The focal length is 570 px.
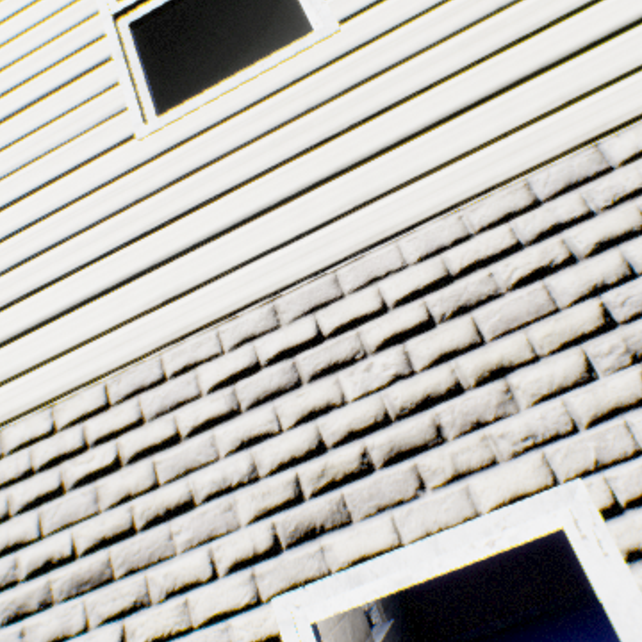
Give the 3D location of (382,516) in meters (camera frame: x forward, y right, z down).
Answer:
(1.92, 0.19, 0.61)

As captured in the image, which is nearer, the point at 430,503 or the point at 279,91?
the point at 430,503

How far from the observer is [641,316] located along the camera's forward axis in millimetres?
1805

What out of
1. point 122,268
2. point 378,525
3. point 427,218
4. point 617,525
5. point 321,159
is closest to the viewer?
point 617,525

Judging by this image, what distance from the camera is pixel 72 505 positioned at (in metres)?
2.25

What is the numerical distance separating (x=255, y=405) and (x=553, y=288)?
1.10 metres

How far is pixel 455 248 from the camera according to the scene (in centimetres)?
201

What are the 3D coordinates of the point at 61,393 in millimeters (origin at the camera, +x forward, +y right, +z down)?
(2363, -1058, 280)

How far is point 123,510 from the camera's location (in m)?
2.19

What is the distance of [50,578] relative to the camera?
7.27ft

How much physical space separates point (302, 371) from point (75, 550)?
1066 mm

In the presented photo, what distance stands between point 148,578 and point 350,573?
727 mm

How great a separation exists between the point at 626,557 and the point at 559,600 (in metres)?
10.2

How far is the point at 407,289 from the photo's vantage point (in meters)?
2.03

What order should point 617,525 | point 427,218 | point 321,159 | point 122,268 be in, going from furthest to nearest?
point 122,268
point 321,159
point 427,218
point 617,525

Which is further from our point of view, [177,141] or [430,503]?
[177,141]

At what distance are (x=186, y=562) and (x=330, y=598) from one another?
0.52 metres

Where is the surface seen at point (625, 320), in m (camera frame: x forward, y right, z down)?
(1.82, 0.95, -0.01)

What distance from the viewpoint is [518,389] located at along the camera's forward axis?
73.7 inches

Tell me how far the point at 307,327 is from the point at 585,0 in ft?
5.31

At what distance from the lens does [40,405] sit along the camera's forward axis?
7.82 feet

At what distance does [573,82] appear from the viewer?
78.4 inches

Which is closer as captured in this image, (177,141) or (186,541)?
(186,541)
